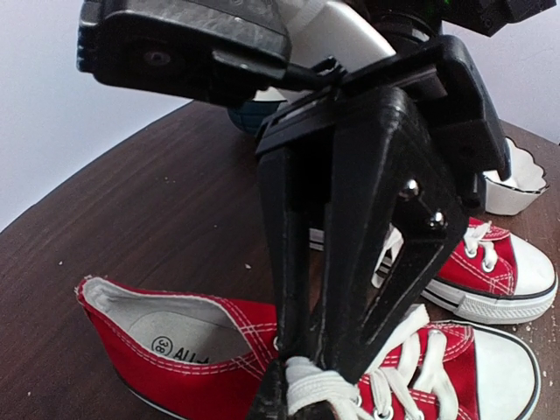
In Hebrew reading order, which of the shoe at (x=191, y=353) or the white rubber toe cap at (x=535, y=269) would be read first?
the white rubber toe cap
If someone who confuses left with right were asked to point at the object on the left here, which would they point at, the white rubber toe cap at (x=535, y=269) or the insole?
the white rubber toe cap
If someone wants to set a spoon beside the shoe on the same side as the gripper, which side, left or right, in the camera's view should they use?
right
